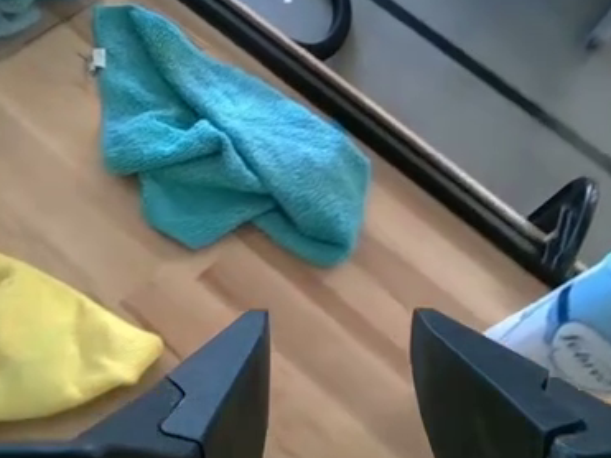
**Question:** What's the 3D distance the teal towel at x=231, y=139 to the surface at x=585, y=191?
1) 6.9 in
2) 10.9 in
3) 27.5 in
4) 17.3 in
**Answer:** 2)

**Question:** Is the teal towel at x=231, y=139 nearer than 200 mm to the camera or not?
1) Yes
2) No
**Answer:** 2)

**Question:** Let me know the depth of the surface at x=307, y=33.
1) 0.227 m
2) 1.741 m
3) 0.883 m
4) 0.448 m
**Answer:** 2)

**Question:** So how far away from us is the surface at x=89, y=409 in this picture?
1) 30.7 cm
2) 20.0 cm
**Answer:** 1)

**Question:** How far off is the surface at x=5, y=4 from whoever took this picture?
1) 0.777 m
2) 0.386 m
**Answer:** 2)

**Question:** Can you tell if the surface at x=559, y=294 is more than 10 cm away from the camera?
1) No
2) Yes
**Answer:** 2)

